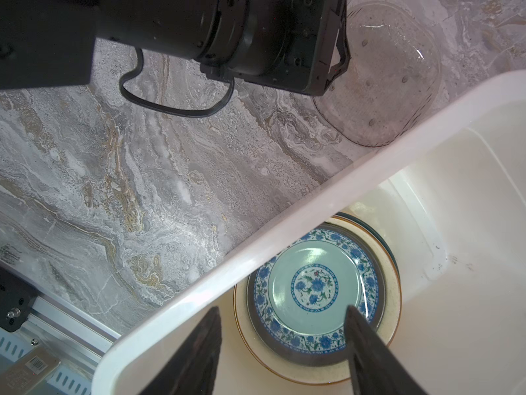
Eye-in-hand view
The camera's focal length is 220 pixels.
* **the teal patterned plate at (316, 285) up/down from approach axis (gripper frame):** down by 114 mm
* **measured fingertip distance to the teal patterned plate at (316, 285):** 172 mm
